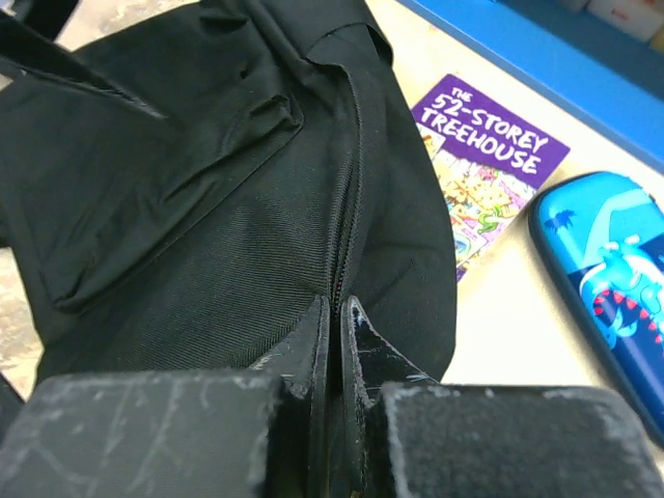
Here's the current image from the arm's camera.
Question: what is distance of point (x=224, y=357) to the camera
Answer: That's 21.6 cm.

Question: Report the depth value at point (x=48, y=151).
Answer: It's about 32.0 cm away.

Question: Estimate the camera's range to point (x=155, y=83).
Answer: Looks like 34.3 cm.

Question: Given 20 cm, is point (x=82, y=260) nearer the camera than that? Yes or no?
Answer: no

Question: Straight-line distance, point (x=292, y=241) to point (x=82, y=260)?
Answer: Roughly 18.4 cm in a straight line.

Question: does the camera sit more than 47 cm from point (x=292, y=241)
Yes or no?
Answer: no

